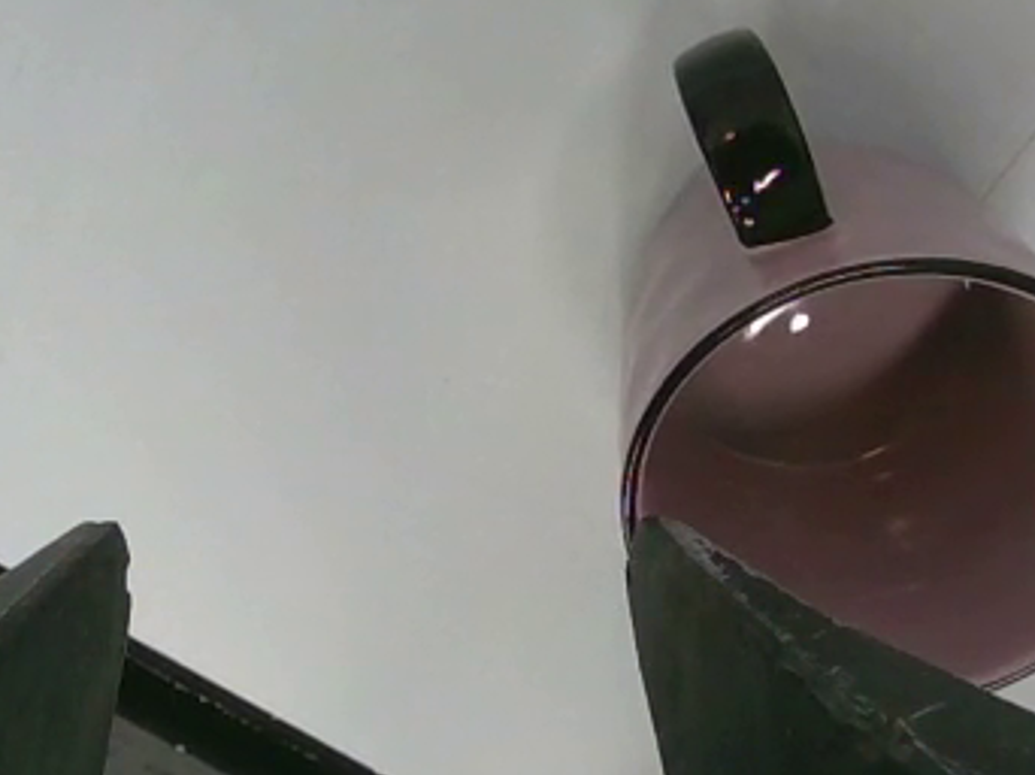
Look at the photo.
(1) In a right-to-left scan of the image, is the mug met after or before the midpoint?
Solution: Before.
(2) Would the mug need a longer hook than the handle to pull it in to the camera?
Solution: Yes.
(3) Which side of the image centre is crowded by the handle, right or left?
Solution: Right.
